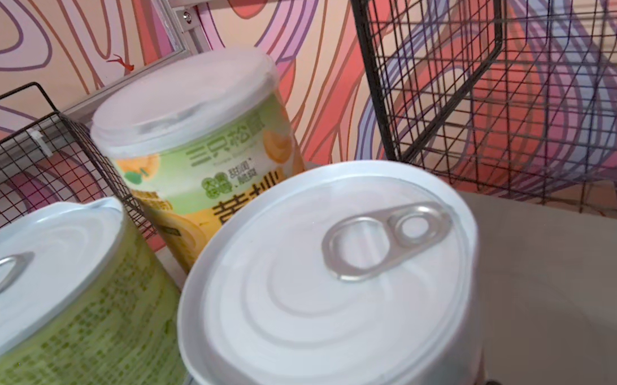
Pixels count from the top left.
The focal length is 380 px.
[request] Need to know the nearer one: the white-and-blue tin @ 334,296 or the capped tin @ 200,125. Answer in JSON.
[reply] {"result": "white-and-blue tin"}
[request] Distance of the capped tin @ 200,125 relative to the white-and-blue tin @ 334,296 (cm)? Answer in JSON.
[reply] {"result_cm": 8.2}
[request] Tell me the distance from the viewpoint to the green-labelled tin @ 47,348. I need it in cm. Answer in JSON.
[reply] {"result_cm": 11.7}
[request] camera to pixel 572,225 distance pls
I need it in cm. Answer in JSON.
[reply] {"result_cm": 15.0}
[request] Would you say pixel 303,337 or pixel 272,103 is farther from the camera? Answer in JSON.
[reply] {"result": "pixel 272,103"}
[request] Pixel 524,302 closer than pixel 17,97? Answer in JSON.
[reply] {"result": true}
[request] How much distance separates the camera from pixel 590,374 (cm)? Answer in JSON.
[reply] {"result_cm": 10.7}
